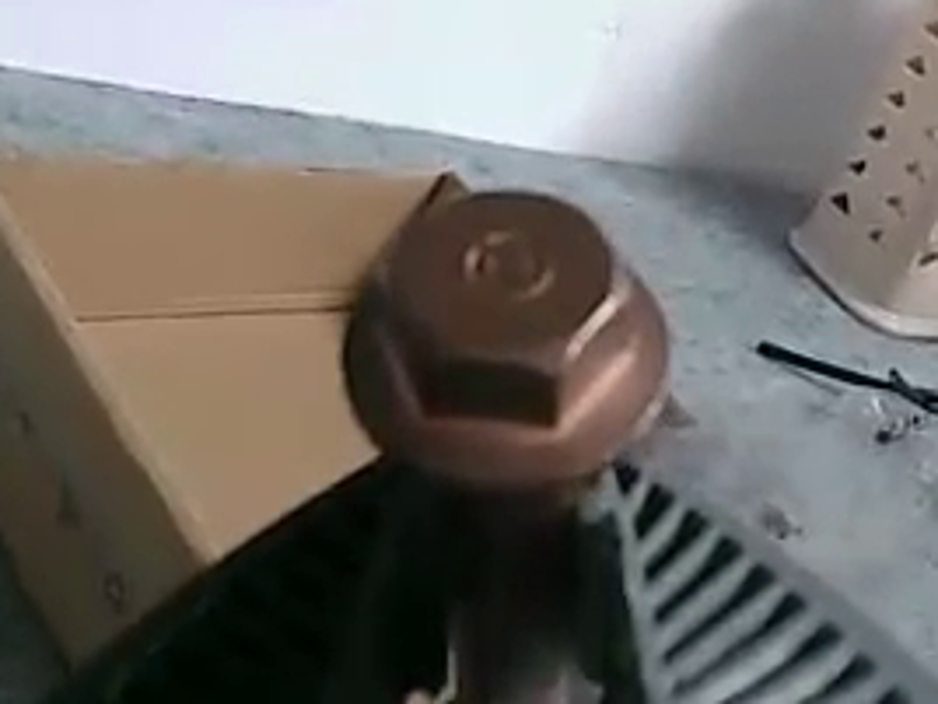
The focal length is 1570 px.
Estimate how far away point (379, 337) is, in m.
0.11
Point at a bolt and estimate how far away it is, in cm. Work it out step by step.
Pixel: (502, 341)
Edges: (460, 485), (561, 202)
Apparent span = √((561 − 460)² + (485 − 202)²) = 300 px
Physical span ≈ 2.2 cm
Distance from the camera = focal length × physical span / apparent span = 1570 × 2.2 / 300 = 11.5 cm
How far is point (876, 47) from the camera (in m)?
0.69
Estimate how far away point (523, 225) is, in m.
0.11
